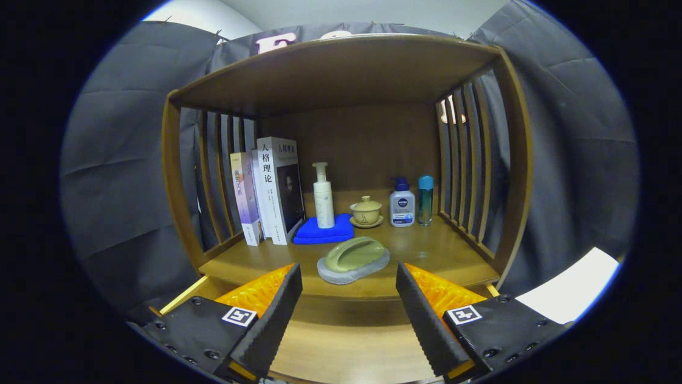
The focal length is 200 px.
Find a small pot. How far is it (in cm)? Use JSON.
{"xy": [364, 209], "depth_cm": 47.2}
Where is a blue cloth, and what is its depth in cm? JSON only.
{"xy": [310, 235], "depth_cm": 42.0}
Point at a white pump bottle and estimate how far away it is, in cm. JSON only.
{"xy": [324, 200], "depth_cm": 46.7}
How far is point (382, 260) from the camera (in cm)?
30.7
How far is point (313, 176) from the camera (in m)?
0.563
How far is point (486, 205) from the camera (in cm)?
28.6
